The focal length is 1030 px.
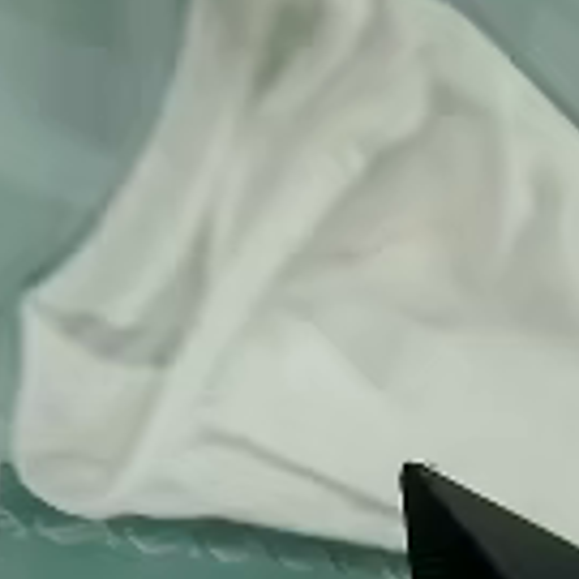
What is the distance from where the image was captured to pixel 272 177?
312mm

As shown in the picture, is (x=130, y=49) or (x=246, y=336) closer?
(x=130, y=49)

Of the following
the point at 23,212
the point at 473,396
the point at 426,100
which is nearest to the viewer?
the point at 23,212

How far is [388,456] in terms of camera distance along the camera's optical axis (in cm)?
40.7

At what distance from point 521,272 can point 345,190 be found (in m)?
0.11

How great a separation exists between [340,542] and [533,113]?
6.98 inches

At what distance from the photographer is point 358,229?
14.26 inches

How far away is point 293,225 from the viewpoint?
340 millimetres

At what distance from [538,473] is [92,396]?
0.840 feet

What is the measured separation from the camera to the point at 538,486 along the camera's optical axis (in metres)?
0.48

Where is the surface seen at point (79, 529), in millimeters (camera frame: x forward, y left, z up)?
(322, 67, -77)

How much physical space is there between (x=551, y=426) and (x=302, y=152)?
215mm

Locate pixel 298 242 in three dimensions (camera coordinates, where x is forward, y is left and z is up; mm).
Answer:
(345, -3, 16)

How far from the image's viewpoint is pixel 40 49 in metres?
0.26

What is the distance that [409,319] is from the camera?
392 mm

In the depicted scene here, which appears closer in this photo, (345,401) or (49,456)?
(49,456)

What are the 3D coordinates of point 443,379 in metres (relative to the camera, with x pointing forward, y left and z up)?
(0.415, -0.061, -0.036)

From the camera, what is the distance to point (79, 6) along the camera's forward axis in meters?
0.27

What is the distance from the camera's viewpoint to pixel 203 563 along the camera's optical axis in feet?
1.18

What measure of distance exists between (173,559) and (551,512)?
0.702 feet

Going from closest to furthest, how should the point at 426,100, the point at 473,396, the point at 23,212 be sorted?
the point at 23,212
the point at 426,100
the point at 473,396

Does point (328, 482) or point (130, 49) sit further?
point (328, 482)

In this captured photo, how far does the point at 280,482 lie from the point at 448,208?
0.388 feet
